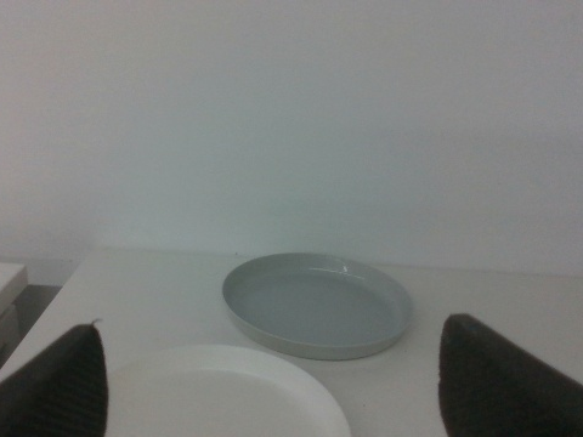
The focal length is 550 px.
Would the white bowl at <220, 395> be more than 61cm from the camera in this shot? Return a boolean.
False

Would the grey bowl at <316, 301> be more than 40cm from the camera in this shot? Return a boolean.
True

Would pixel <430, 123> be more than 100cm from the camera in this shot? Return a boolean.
False

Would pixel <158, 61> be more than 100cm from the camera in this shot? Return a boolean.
False

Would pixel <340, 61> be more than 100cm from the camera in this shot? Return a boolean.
False

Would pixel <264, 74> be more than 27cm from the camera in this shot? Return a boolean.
True

